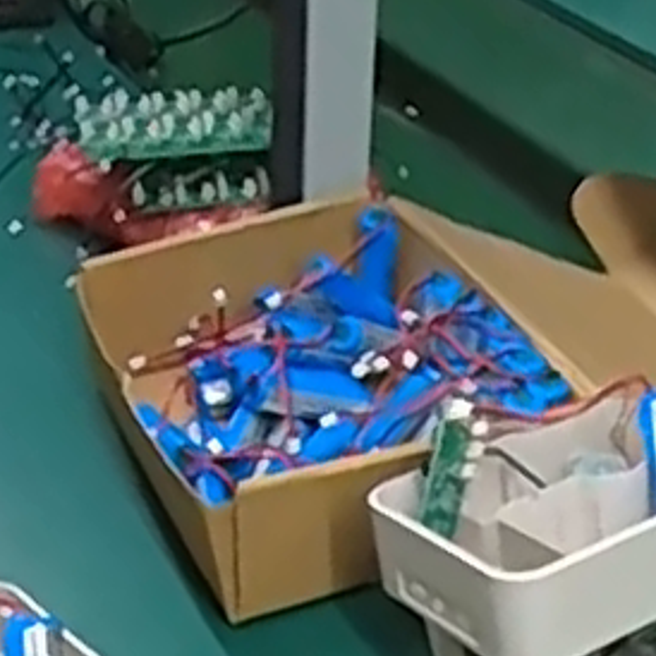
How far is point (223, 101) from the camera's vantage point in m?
0.91

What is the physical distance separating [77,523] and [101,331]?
0.10 metres

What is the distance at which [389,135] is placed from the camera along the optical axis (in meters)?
0.91

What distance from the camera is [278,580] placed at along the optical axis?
1.938 feet

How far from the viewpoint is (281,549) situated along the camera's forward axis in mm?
580

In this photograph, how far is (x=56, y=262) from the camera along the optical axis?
82.1 centimetres

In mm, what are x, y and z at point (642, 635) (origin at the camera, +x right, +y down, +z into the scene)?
(116, 113, 524)

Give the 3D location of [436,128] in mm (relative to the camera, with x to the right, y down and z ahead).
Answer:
(70, -129, 933)

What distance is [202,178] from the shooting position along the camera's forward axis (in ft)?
2.71

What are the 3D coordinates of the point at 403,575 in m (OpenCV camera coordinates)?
(0.028, 0.092, 0.527)

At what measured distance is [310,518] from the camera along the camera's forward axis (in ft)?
1.89

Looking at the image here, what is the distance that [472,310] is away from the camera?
2.220 feet

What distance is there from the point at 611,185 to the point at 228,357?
27.5 cm

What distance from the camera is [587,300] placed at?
86.5 centimetres

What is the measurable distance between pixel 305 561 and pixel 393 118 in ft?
1.27
